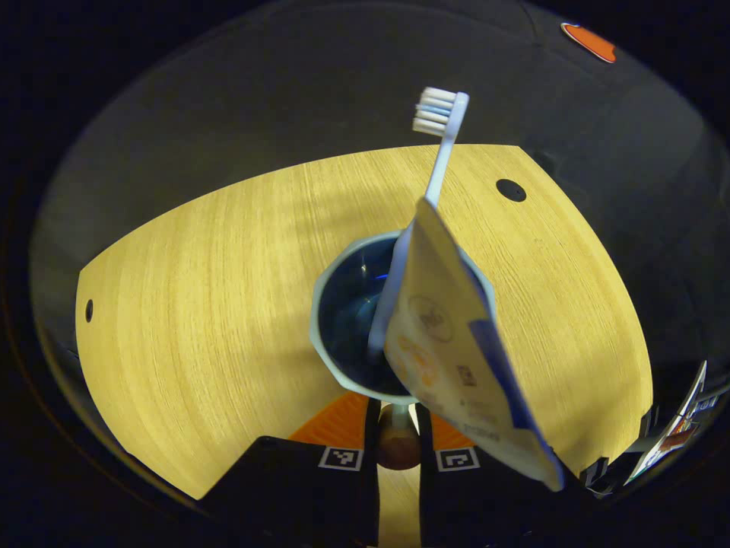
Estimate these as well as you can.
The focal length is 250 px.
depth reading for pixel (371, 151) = 409 mm
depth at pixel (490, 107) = 322 mm
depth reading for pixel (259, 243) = 333 mm
